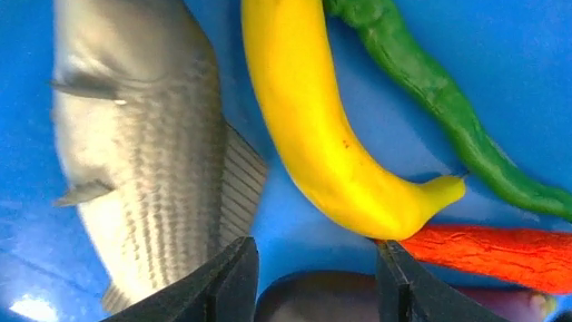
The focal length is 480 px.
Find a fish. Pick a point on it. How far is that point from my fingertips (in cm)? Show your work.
Where the fingertips would meet: pixel (314, 249), depth ≈ 14.9 cm
Fish: pixel (138, 146), depth ≈ 16.7 cm
Forward = object depth − fingertip depth = 16.7 − 14.9 = 1.8 cm
Right of the fingertips ≈ -6.2 cm
Down from the fingertips ≈ -3.3 cm
Distance = √(forward² + right² + down²) = √(1.8² + (-6.2)² + (-3.3)²) = 7.3 cm
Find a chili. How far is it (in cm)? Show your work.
Position in the image: (504, 257)
Edges: (497, 279), (503, 229)
Apparent size = √((503 − 497)² + (279 − 229)²) = 50 px
Physical size ≈ 2.8 cm
Distance = focal length × physical size / apparent size = 480 × 2.8 / 50 = 26.9 cm
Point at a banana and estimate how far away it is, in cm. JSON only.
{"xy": [308, 113], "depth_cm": 19.2}
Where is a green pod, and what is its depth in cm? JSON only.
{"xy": [432, 101], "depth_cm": 23.7}
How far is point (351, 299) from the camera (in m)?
0.218
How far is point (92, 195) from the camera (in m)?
0.167
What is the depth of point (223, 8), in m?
0.203
